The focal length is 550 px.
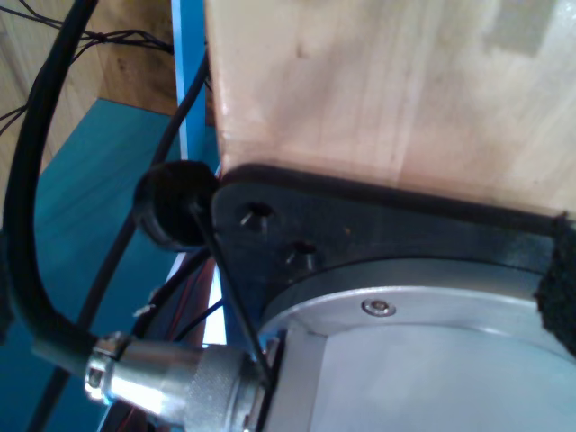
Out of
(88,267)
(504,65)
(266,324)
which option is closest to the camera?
(504,65)

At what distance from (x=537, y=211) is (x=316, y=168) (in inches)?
2.01

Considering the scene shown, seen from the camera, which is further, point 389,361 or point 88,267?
point 88,267

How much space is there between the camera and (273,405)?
0.453 feet

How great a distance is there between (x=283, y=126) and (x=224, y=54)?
21 mm

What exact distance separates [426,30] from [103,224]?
105.8cm

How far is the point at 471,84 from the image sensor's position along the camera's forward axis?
10.5 centimetres

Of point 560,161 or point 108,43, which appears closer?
point 560,161

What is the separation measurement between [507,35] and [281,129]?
50mm

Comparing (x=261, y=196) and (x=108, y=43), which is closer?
(x=261, y=196)

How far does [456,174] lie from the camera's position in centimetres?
12.2

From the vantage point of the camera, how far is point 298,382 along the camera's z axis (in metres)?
0.142

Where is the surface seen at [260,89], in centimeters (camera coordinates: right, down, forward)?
(-0.5, -2.8, 11.7)

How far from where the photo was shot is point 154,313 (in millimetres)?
219

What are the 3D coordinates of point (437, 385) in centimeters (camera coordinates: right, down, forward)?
(3.4, 3.7, 12.3)

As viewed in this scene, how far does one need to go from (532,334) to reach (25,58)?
1337 mm

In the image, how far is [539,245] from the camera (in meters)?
0.125

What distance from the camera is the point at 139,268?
42.79 inches

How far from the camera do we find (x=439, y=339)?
0.130 metres

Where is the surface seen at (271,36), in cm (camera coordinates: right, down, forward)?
(-0.3, -3.6, 10.8)

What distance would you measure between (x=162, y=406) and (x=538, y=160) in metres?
0.112

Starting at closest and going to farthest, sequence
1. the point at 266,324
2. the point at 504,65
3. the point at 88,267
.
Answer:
the point at 504,65 < the point at 266,324 < the point at 88,267

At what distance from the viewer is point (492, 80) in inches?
4.07
